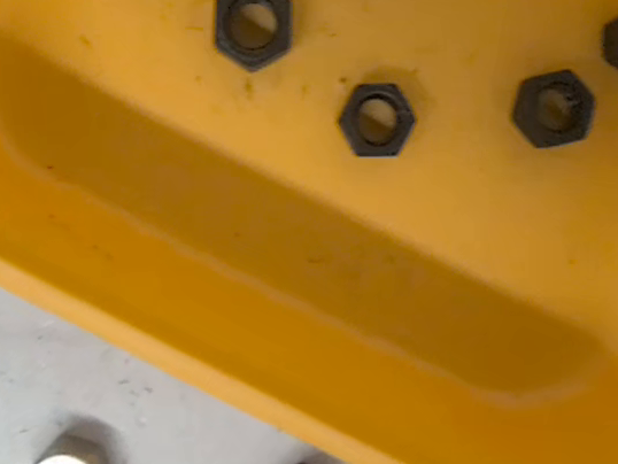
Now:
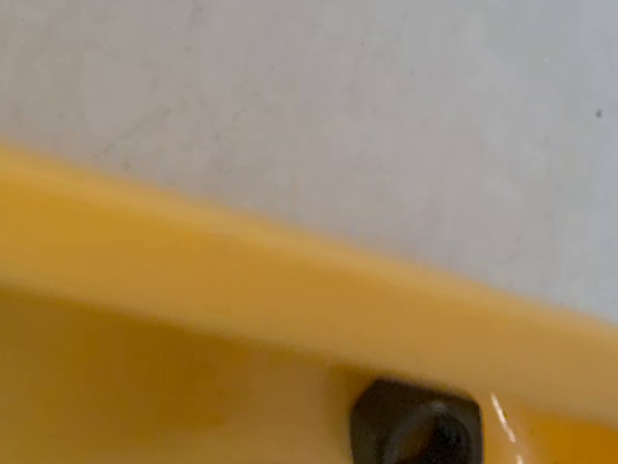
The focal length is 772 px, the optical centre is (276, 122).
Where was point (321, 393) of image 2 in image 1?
[587, 11]
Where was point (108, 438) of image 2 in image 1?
[489, 5]
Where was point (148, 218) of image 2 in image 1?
out of view
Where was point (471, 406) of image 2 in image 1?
out of view
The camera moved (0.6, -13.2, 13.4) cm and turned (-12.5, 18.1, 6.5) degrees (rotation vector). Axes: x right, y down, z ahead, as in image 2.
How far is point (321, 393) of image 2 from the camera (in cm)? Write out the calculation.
Match in image 1: (587, 11)
Lens distortion: small, but non-square pixels can throw off triangulation
Depth ≈ 11.5 cm
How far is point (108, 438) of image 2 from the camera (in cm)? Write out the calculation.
Match in image 1: (489, 5)
Lens distortion: small, but non-square pixels can throw off triangulation
Depth ≈ 10.6 cm
